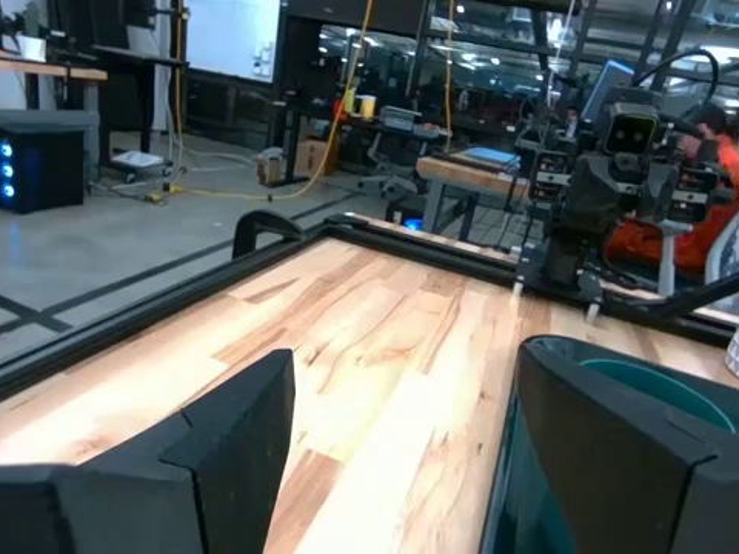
From where this photo was taken, how far away is pixel (114, 228)?
approx. 2.97 meters

What is the direct line distance between the glowing blue computer tower seen at (33, 166) and pixel (394, 125)?
approx. 2.50 meters

does the glowing blue computer tower seen at (33, 166) exceed 5 meters in distance from the camera
Return a boolean.
false

